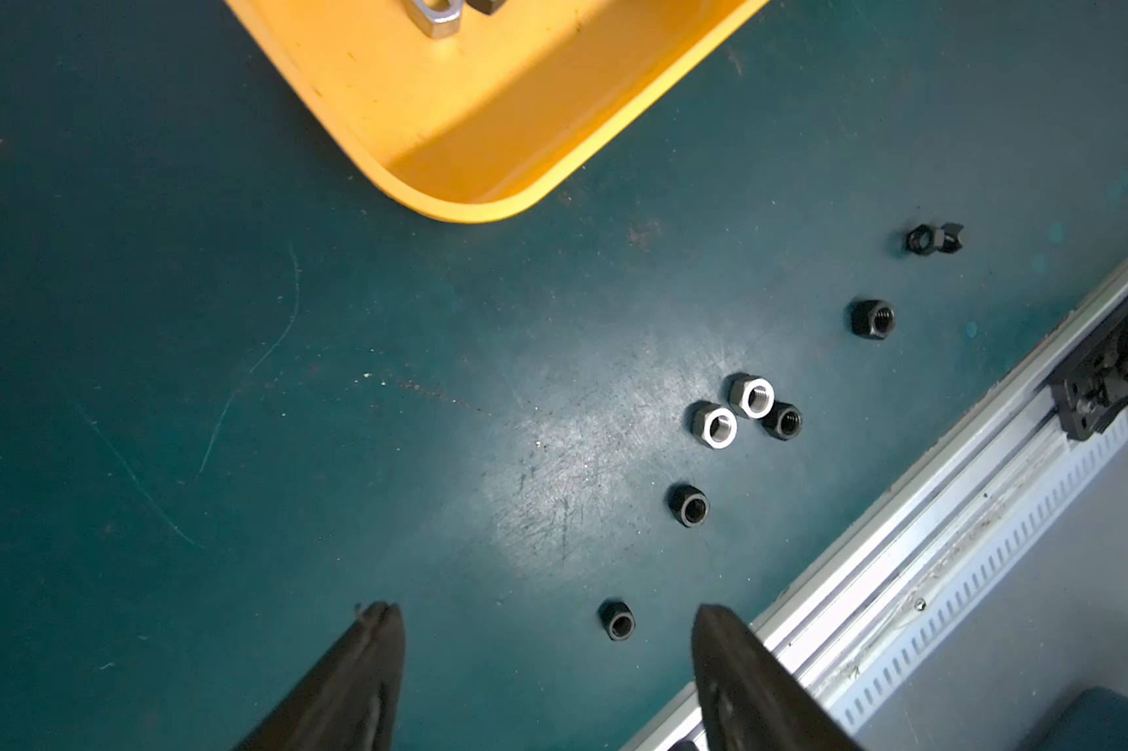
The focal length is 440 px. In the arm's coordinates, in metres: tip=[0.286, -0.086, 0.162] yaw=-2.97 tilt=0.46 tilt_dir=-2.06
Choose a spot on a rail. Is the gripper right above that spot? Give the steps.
Rail: at (935, 519)
Where the gripper would land: (467, 449)
Gap right in the picture ≈ 0.372 m
Gap up in the picture ≈ -0.086 m
Picture right, in the arm's axes = (cos(yaw), sin(yaw)) = (cos(-2.97), sin(-2.97)) = (-0.985, -0.171)
Picture up, in the arm's axes = (-sin(yaw), cos(yaw)) = (0.171, -0.985)
Move = gap right · picture right + gap up · picture up = 0.372 · (-0.985, -0.171) + (-0.086) · (0.171, -0.985) = (-0.381, 0.021) m
Goal = tip + move = (0.286, -0.086) + (-0.381, 0.021) = (-0.095, -0.065) m
Length of the move = √((-0.381)² + 0.021²) = 0.382 m
Lined up (within 0.02 m)? 0.382 ≥ 0.02, so no
